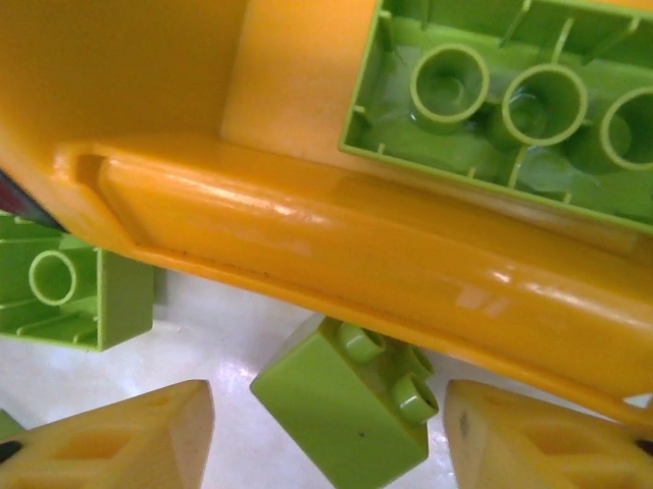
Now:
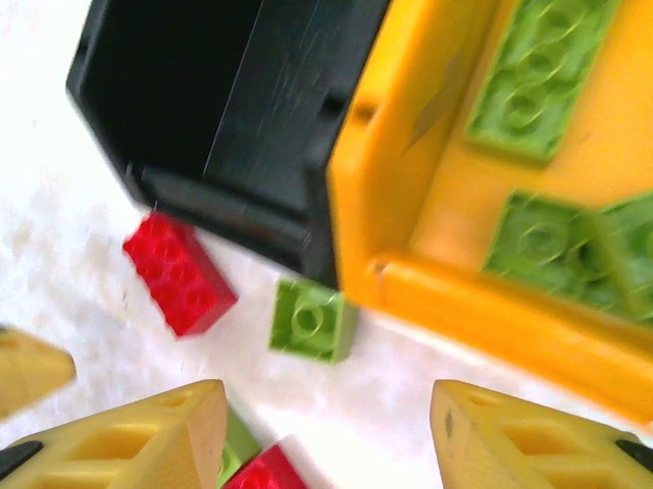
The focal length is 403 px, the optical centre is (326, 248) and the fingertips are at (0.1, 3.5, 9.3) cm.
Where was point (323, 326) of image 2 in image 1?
[82, 283]
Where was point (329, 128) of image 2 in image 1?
out of view
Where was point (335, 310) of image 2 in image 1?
[95, 254]
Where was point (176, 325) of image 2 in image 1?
out of view
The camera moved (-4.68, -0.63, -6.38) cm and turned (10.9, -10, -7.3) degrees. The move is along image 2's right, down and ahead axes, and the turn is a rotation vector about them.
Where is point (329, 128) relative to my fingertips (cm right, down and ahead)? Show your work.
Same point in image 1: out of view, so can't triangulate
Depth by eye ≈ 11.0 cm
Right of the camera = (x - centre x) · depth / focal length = (329 - 326) · 11.0 / 403 = 0.1 cm
Down from the camera = (y - centre y) · depth / focal length = (128 - 248) · 11.0 / 403 = -3.3 cm
From the fingertips = (right, down, depth) - fingertips = (0.1, -3.3, 11.0) - (0.1, 3.5, 9.3) = (0.0, -6.8, 1.7) cm
Between the fingers? no
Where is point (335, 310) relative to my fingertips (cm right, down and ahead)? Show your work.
Same point in image 1: (95, 254)
Lens distortion: small
Corrected for the turn = (95, 254) rotated by (-10.9, 10, 7.3) degrees = (175, 305)
Parallax in x = 175 - 335 = -160 px
Pixels from centre = 175 - 326 = -151 px
Depth = (focal length · move right - pixels from centre · move ahead) / parallax = (403 · (-4.68) - (-151) · (-6.38)) / (-160) = (-1886.04 - 963.38) / (-160) = -2849.42 / (-160) = 17.8 cm
Right of the camera = (x - centre x) · depth / focal length = (335 - 326) · 17.8 / 403 = 0.4 cm
Down from the camera = (y - centre y) · depth / focal length = (310 - 248) · 17.8 / 403 = 2.7 cm
From the fingertips = (right, down, depth) - fingertips = (0.4, 2.7, 17.8) - (0.1, 3.5, 9.3) = (0.3, -0.8, 8.5) cm
Between the fingers? no
